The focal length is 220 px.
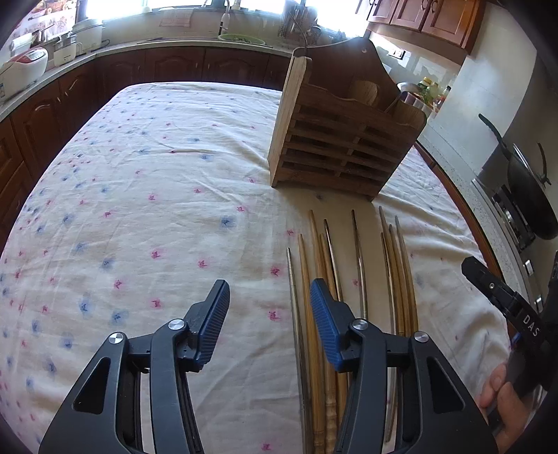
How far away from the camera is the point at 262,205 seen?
0.681ft

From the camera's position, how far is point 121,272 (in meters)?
0.13

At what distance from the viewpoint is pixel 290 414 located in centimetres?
10.3

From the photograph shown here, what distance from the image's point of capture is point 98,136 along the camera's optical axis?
220 millimetres

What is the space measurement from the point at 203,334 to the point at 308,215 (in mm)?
164

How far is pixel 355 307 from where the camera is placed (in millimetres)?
164

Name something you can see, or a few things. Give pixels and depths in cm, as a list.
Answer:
- floral tablecloth [139, 209]: 17.0 cm
- wooden utensil caddy [342, 139]: 18.6 cm

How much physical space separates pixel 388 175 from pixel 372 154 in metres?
0.04

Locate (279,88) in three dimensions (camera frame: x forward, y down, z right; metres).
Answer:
(1.060, -0.820, 0.066)

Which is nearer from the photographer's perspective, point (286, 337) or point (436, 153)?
point (286, 337)

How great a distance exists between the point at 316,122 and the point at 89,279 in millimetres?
230

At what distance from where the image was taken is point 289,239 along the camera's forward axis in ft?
0.63

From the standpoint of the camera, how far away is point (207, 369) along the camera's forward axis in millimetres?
113

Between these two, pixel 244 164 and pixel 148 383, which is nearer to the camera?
pixel 148 383

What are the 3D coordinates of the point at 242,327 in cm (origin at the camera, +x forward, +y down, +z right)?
(13.6, 6.7, -1.8)

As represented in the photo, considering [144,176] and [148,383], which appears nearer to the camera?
[148,383]

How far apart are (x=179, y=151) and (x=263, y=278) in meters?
0.18

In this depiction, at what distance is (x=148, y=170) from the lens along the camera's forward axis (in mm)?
201
